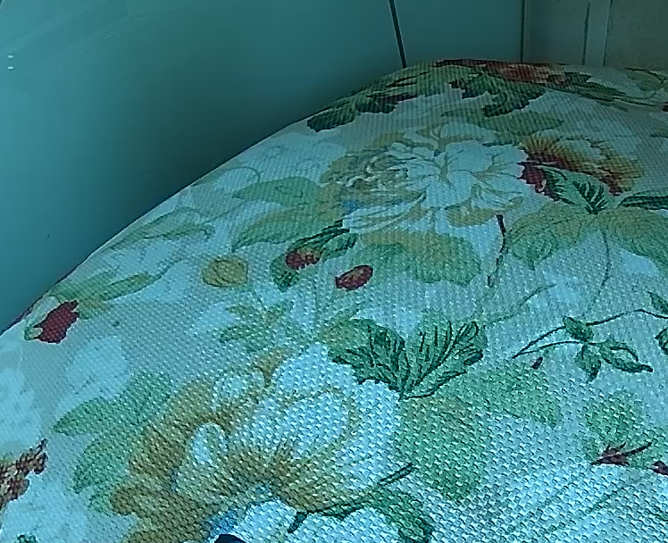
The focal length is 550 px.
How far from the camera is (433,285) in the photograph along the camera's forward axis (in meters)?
0.162

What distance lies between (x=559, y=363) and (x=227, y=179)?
0.527ft

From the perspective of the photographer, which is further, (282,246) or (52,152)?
(52,152)

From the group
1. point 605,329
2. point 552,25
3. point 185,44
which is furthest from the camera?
point 552,25

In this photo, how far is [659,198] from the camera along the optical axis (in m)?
0.177

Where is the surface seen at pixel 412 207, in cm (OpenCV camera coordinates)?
(2.7, -2.3, 19.3)

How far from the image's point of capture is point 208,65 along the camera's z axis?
0.986 ft

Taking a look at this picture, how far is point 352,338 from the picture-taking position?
153 mm

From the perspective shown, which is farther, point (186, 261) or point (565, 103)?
point (565, 103)

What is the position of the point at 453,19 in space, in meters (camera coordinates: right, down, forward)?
(0.082, -0.210, 0.412)

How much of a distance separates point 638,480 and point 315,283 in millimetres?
109

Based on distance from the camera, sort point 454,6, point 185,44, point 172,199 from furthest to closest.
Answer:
point 454,6
point 185,44
point 172,199

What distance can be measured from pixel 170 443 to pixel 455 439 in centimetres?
7.6

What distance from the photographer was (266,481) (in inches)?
4.92

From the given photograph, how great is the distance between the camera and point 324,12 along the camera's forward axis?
13.27 inches

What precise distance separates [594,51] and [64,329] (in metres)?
0.500

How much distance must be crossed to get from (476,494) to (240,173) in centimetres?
17.2

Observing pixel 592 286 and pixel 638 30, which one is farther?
pixel 638 30

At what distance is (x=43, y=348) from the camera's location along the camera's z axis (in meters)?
0.185

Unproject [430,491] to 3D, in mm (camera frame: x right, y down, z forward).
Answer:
(20, 48, 113)

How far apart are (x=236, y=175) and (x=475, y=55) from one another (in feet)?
0.989

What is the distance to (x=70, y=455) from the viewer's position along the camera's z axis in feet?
0.477

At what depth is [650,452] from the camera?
106 millimetres
